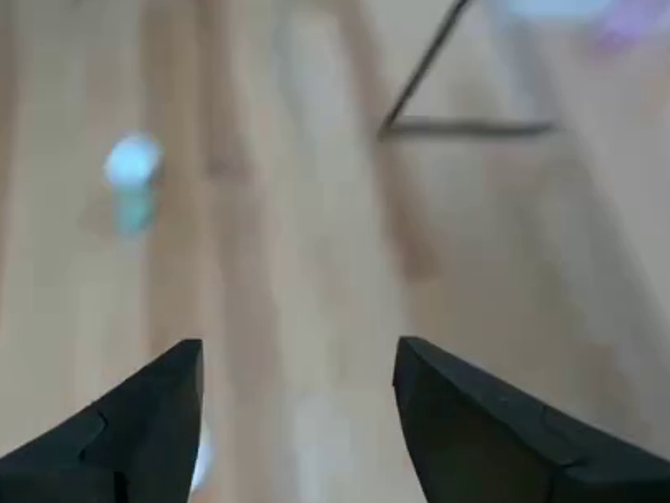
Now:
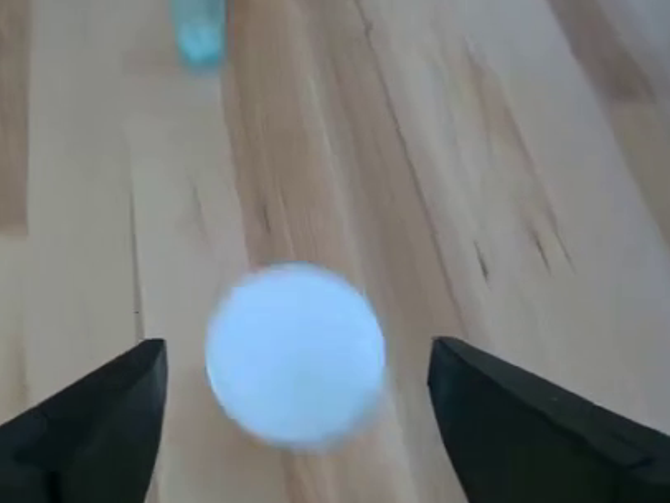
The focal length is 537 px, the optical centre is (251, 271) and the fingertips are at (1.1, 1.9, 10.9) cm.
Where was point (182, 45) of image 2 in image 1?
[119, 213]
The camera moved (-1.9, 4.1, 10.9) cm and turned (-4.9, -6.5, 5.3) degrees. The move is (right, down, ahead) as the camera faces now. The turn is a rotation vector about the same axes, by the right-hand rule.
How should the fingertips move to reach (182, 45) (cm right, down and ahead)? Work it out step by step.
In image 1: (119, 213)
Lens distortion: small
With the camera's turn undone = (119, 213) rotated by (4.9, 6.5, -5.3) degrees = (174, 177)
Parallax in y = 177 − 45 = 132 px
Pixels from centre = 177 − 271 = -94 px
Depth = (focal length × move down − pixels from centre × move ahead) / parallax = (537 × 4.1 − (-94) × 10.9) / 132 = (2201.7 − (-1024.6)) / 132 = 3226.3 / 132 = 24.4 cm
Right of the camera = (x − centre x) × depth / focal length = (182 − 251) × 24.4 / 537 = -3.1 cm
Down from the camera = (y − centre y) × depth / focal length = (45 − 271) × 24.4 / 537 = -10.3 cm
From the fingertips = (right, down, depth) − fingertips = (-3.1, -10.3, 24.4) − (1.1, 1.9, 10.9) = (-4.2, -12.2, 13.5) cm
Between the fingers? no
